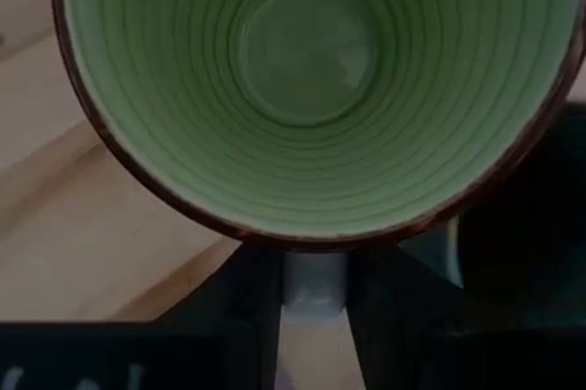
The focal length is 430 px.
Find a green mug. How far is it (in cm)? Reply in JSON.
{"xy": [322, 72], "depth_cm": 13.4}
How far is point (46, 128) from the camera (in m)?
0.212
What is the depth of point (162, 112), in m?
0.094
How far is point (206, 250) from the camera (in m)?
0.241
